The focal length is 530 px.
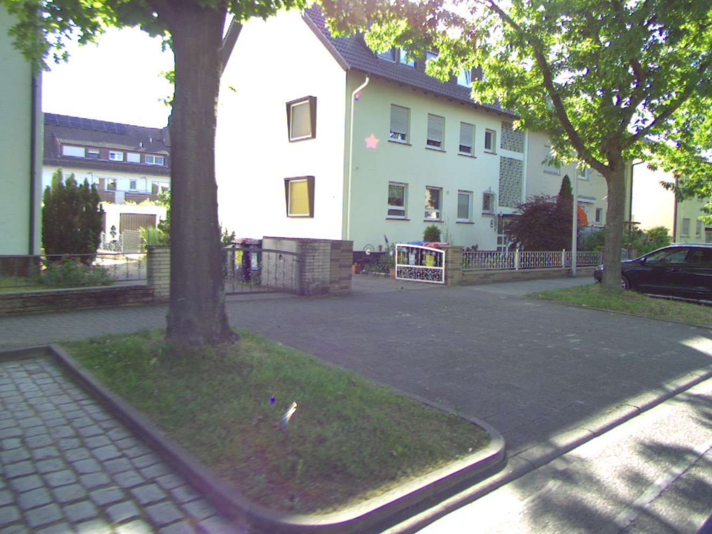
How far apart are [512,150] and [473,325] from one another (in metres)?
18.2

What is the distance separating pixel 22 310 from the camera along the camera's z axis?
282 inches

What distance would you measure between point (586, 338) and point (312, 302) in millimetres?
4578

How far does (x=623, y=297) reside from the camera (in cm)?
1244

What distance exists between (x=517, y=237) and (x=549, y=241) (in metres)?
1.28

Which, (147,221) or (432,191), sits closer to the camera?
(432,191)

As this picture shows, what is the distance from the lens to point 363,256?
18.8 meters

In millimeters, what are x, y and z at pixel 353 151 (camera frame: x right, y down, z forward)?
(-104, -3802, 17966)

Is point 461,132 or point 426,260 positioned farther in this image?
point 461,132

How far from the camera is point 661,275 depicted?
1430 cm

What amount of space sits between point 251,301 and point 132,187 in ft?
157

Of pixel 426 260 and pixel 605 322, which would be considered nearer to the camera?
pixel 605 322

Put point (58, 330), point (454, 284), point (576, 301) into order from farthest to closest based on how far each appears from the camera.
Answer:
point (454, 284) → point (576, 301) → point (58, 330)

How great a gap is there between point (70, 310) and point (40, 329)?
51.5 inches

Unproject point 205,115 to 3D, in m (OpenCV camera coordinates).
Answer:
(-1.55, -1.50, 5.29)

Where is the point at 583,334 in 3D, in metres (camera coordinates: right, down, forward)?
(3.48, 0.98, 8.47)

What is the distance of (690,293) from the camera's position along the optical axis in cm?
1373

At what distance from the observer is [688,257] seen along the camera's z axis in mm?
13974

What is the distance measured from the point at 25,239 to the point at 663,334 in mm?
12714

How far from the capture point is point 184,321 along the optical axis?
5482mm

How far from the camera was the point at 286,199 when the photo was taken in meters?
20.3

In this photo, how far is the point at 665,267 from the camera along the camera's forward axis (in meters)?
14.1

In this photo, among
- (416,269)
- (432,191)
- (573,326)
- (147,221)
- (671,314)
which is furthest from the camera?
(147,221)
